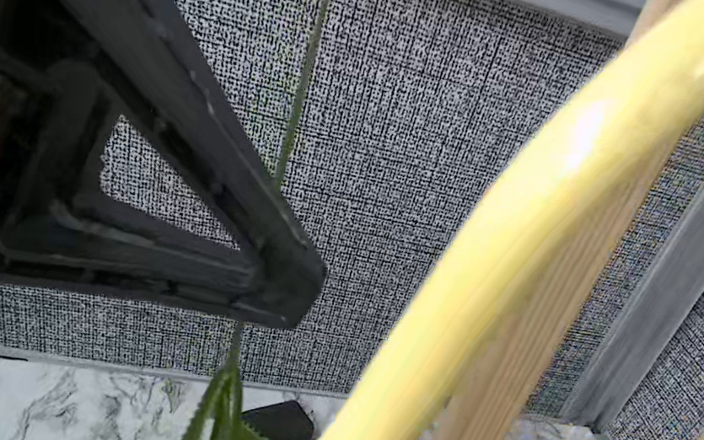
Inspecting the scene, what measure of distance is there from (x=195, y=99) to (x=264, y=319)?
1.74 inches

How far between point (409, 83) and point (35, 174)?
419 mm

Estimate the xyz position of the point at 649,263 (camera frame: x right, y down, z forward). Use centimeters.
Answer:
(31.2, 4.4, 58.4)

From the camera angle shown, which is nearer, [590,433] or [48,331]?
[48,331]

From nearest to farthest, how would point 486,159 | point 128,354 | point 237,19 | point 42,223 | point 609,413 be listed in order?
point 42,223 → point 237,19 → point 486,159 → point 128,354 → point 609,413

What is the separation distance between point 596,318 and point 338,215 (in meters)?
0.305

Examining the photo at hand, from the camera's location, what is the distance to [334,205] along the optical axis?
21.52 inches

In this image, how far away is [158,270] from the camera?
12.2 cm

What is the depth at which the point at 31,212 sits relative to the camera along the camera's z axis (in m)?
0.117

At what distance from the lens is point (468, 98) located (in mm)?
516

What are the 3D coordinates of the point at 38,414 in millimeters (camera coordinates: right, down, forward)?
(-262, 153, 463)

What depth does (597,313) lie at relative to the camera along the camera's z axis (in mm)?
603

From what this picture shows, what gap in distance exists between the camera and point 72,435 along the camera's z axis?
0.452 m

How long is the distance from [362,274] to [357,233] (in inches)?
1.74

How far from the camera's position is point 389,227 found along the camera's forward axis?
560 millimetres

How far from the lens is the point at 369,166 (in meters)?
0.534

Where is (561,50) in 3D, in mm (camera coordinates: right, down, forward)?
(178, -130, 505)

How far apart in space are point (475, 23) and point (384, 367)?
469 millimetres

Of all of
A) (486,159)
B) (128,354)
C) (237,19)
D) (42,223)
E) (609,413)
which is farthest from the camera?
(609,413)

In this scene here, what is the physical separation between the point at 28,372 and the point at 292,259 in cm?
48.1

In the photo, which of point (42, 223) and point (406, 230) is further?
point (406, 230)

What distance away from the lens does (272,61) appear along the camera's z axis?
49.3 centimetres

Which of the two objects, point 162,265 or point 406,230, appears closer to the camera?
point 162,265
